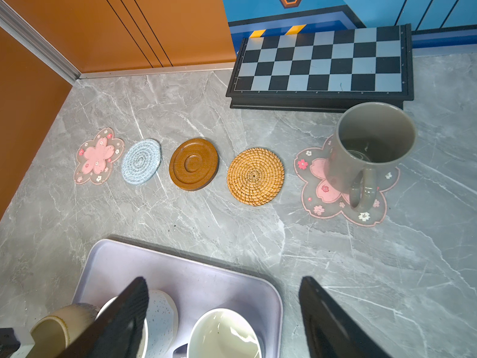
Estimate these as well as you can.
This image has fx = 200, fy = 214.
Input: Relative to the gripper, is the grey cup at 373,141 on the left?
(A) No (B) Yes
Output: (A)
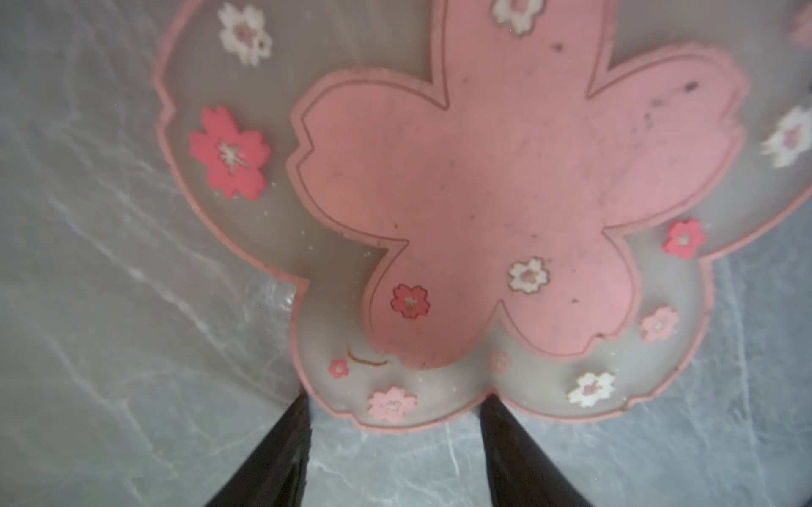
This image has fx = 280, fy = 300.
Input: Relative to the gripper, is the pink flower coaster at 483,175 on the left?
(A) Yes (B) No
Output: (B)
